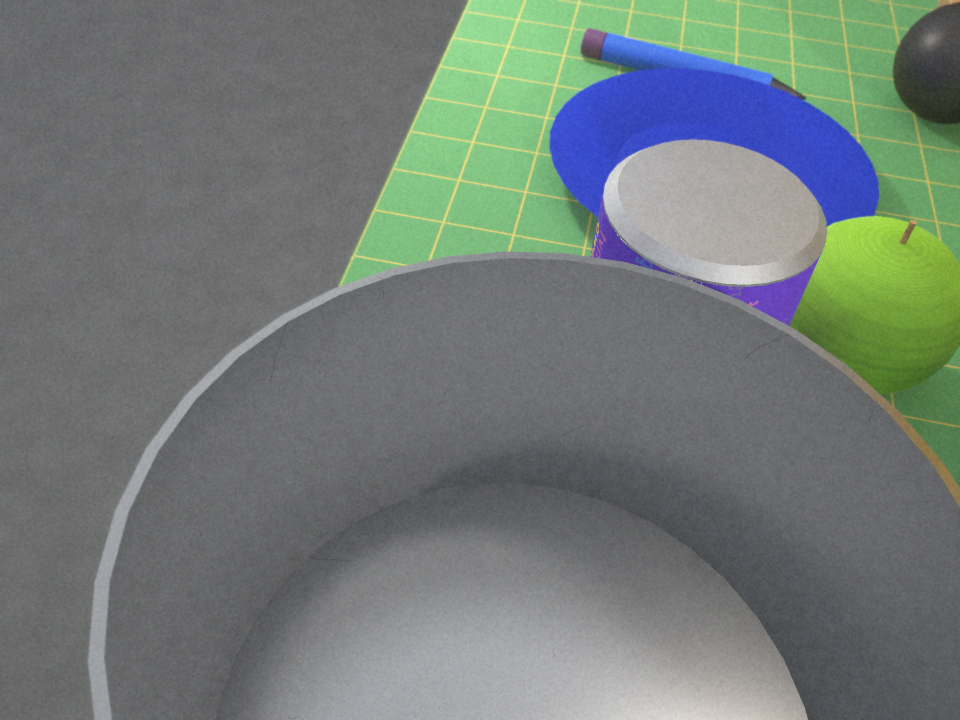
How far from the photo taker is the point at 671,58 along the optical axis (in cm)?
54.7

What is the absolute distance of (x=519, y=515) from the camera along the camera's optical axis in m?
0.34

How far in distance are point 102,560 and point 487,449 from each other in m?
0.16

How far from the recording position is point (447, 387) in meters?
0.30

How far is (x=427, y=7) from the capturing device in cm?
244.0

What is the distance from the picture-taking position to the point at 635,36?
0.59m

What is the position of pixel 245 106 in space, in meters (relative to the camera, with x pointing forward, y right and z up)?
(2.081, -0.532, 0.575)

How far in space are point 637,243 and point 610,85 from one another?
26.4 cm

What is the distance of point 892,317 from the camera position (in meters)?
0.35

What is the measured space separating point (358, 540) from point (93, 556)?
1124 mm

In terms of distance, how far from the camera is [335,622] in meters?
0.31

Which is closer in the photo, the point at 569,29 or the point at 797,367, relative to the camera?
the point at 797,367

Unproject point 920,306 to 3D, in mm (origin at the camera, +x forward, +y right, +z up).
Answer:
(346, 166, 20)

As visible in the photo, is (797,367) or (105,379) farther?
(105,379)

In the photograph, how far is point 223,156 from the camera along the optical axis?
76.82 inches

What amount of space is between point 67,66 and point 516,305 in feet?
7.25

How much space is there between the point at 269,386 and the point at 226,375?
21 millimetres

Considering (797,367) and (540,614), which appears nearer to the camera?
(797,367)

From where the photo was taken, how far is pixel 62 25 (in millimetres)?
2266

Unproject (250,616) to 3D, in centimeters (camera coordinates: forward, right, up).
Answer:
(30.0, -7.5, -8.4)

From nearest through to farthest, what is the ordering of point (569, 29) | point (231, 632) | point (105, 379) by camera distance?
1. point (231, 632)
2. point (569, 29)
3. point (105, 379)

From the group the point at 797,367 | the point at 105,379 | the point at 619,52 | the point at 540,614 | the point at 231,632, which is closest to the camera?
the point at 797,367

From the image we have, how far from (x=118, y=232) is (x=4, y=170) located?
0.33 meters
